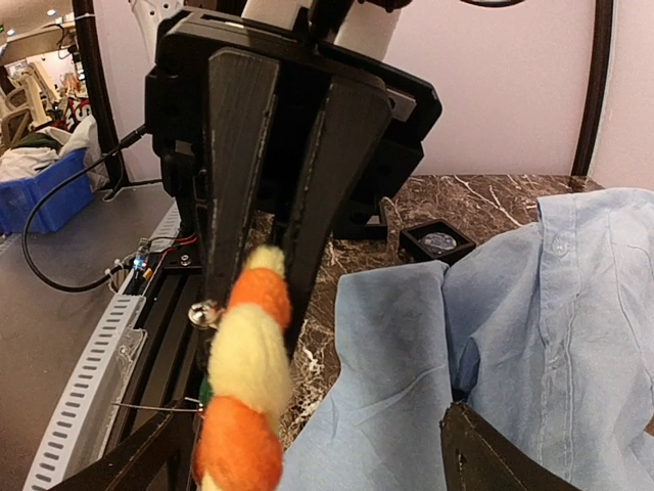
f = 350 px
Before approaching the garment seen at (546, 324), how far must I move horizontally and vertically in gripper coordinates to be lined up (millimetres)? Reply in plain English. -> To line the gripper up with the garment seen at (546, 324) in its own frame, it should move 139 mm to the right and 33 mm down.
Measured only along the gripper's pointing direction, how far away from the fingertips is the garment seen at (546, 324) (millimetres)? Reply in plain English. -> Moving straight along its axis, the tool tip reaches the level of the garment seen at (546, 324) after 80 mm.
